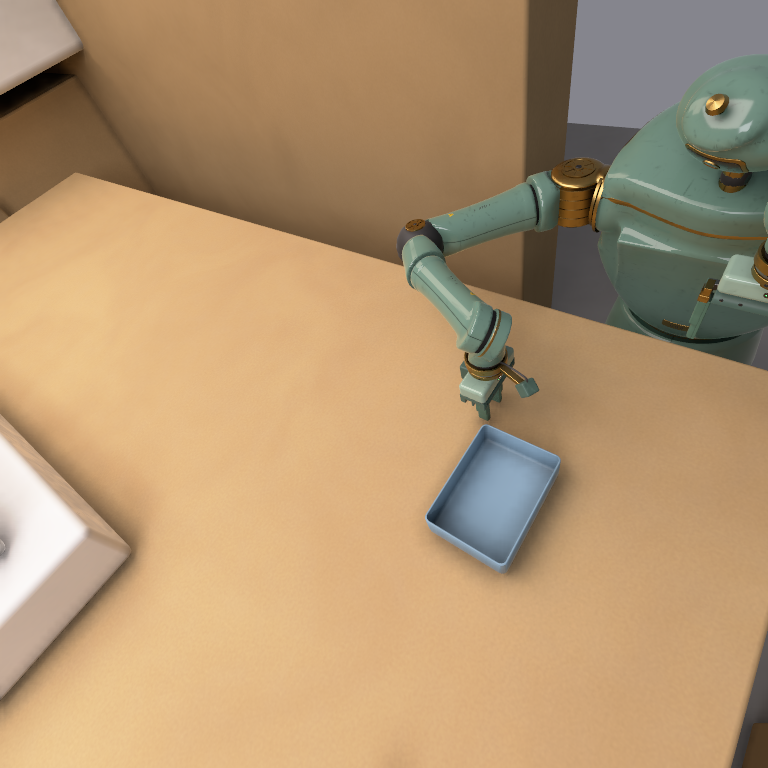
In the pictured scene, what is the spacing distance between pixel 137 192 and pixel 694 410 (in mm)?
1979

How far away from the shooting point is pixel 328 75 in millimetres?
1291

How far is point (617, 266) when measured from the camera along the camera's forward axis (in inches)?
37.57

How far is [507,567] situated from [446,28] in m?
1.106

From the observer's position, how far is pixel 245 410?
1.015 meters

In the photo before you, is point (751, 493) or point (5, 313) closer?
point (751, 493)

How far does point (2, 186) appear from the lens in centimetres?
203.7

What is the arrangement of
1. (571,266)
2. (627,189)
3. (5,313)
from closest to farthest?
(627,189) → (5,313) → (571,266)

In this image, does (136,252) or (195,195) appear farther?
(195,195)

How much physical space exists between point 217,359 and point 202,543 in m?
0.461

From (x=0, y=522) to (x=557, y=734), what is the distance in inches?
37.44

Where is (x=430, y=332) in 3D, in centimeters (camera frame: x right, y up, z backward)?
(10.4, 11.5, -102.7)

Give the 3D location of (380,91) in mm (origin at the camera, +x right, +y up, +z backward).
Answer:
(-9, 783, -1231)

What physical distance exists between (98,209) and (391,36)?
1.336 metres

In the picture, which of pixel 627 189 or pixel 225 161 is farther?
pixel 225 161

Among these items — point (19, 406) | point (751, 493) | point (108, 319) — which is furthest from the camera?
point (108, 319)

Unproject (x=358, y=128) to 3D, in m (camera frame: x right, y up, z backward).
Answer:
(-0.076, 0.762, -1.371)

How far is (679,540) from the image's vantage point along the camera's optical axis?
26.63 inches

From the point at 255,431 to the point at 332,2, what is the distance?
1.052 m

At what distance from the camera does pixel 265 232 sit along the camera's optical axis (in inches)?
56.06

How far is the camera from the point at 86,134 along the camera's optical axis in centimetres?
221.4

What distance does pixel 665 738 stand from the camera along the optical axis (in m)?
0.556

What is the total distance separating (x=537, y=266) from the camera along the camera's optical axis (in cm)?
151.0
